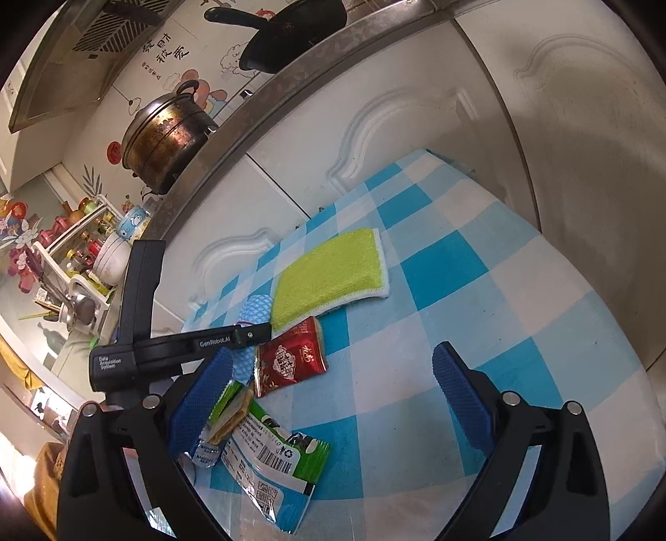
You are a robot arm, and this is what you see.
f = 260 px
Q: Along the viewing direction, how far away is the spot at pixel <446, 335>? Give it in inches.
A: 5.6 inches.
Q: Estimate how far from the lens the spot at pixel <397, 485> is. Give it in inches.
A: 3.8 inches.
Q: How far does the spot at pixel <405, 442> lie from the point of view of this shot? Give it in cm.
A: 11.3 centimetres.
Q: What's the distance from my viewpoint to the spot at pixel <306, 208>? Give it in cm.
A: 41.6 centimetres.
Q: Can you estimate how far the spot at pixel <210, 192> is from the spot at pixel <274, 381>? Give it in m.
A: 0.333 metres.
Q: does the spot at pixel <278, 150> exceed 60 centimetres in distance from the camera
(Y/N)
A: N.
